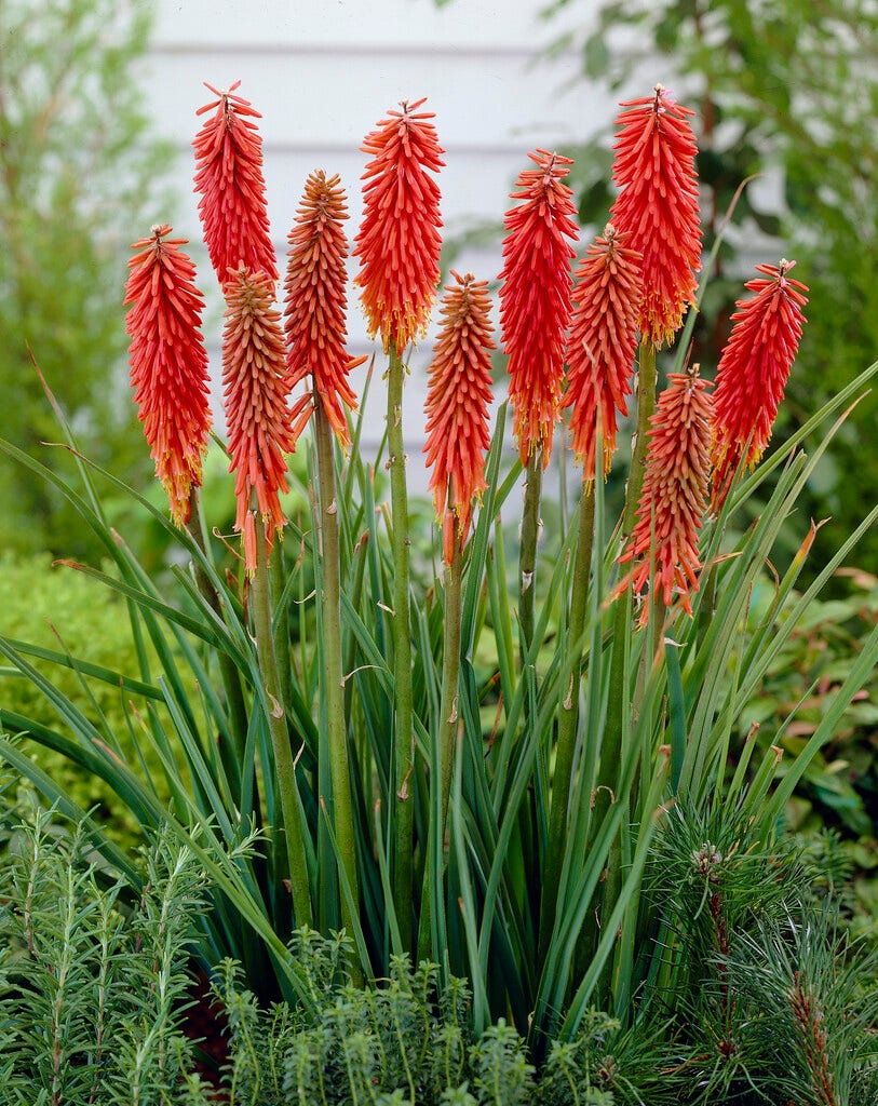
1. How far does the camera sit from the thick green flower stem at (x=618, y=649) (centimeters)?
97.7 cm
